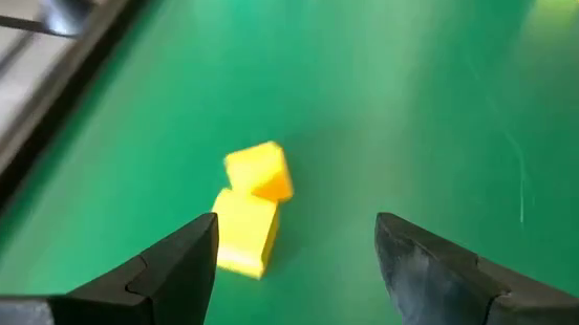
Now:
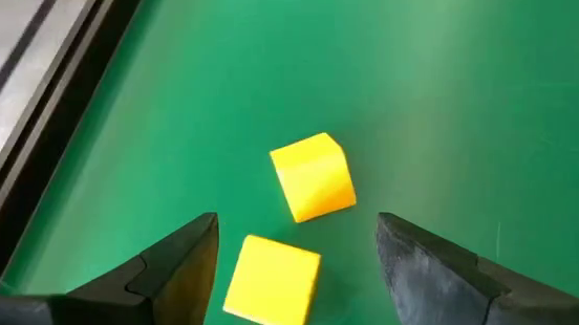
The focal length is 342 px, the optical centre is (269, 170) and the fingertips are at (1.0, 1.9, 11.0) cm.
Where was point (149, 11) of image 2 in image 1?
[128, 49]
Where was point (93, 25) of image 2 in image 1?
[75, 61]
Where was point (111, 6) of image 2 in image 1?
[95, 46]
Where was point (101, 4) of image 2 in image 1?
[84, 43]
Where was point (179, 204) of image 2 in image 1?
[146, 196]
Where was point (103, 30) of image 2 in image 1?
[85, 65]
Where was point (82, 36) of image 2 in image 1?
[62, 70]
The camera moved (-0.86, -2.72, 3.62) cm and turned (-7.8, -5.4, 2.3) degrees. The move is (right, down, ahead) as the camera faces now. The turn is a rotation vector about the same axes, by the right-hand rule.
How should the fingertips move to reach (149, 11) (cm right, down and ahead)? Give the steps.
In image 1: (128, 49)
Lens distortion: small
With the camera's turn undone = (128, 49) rotated by (7.8, 5.4, -2.3) degrees = (152, 4)
Parallax in y = 4 - 11 = -7 px, too small to triangulate
Depth by eye ~ 21.9 cm
Right of the camera ~ -7.8 cm
Down from the camera ~ -10.4 cm
Offset = (right, down, depth) - fingertips = (-7.8, -10.4, 21.9) - (1.0, 1.9, 11.0) = (-8.8, -12.3, 10.9) cm
Between the fingers? no
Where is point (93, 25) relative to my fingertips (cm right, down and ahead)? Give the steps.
In image 1: (75, 61)
Lens distortion: small
With the camera's turn undone = (75, 61) rotated by (7.8, 5.4, -2.3) degrees = (102, 21)
Parallax in x = 102 - 93 = 9 px, too small to triangulate
Depth by eye ~ 20.4 cm
Right of the camera ~ -10.6 cm
Down from the camera ~ -8.8 cm
Offset = (right, down, depth) - fingertips = (-10.6, -8.8, 20.4) - (1.0, 1.9, 11.0) = (-11.6, -10.7, 9.4) cm
Between the fingers? no
